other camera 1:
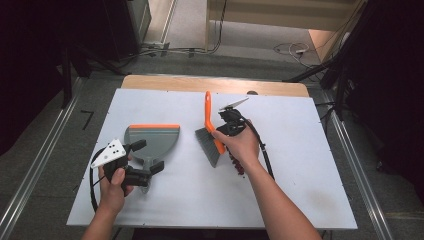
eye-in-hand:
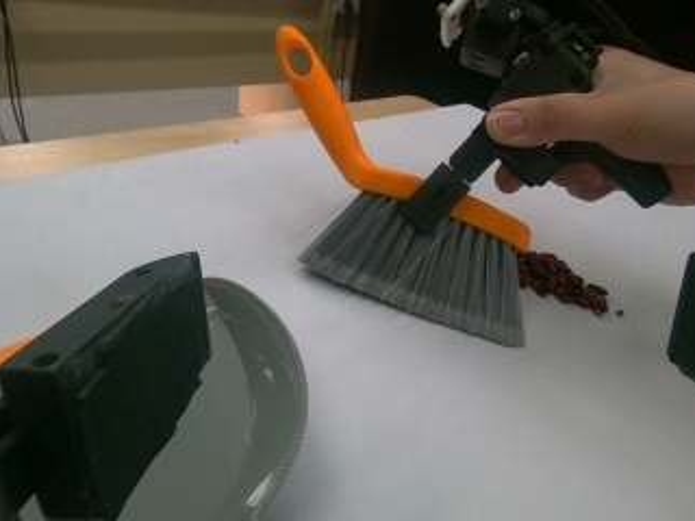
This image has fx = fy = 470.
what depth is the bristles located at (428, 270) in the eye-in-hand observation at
About 27.7 cm.
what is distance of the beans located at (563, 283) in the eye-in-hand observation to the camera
About 33.2 cm.
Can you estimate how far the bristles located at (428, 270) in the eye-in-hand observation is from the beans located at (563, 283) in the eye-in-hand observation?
About 12.3 cm.
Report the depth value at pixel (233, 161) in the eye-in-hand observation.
About 42.8 cm.
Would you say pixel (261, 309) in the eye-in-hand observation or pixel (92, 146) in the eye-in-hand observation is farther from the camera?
Pixel (92, 146) in the eye-in-hand observation.
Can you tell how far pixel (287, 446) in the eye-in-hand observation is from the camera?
About 17.1 cm.
